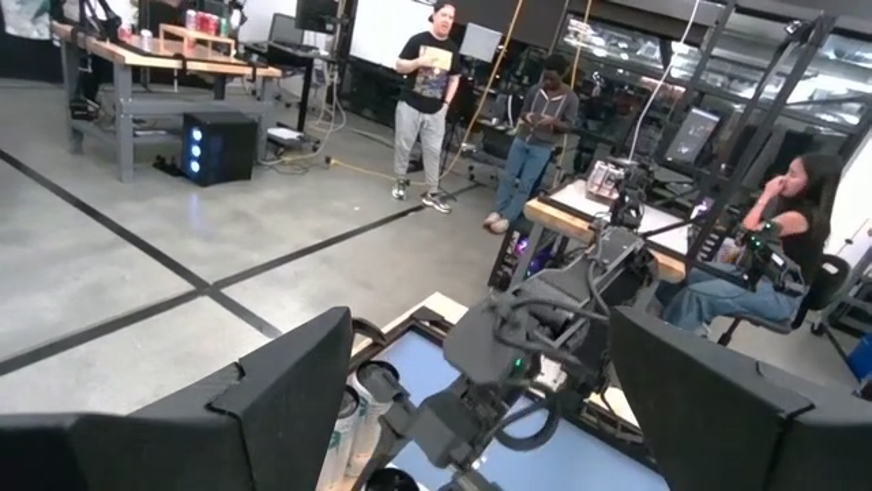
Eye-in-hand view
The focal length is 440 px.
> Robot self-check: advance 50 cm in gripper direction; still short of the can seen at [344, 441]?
No.
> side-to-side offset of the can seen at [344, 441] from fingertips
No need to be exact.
Left by 12 cm.
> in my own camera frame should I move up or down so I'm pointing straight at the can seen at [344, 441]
Down.
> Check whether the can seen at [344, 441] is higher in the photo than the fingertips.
No.
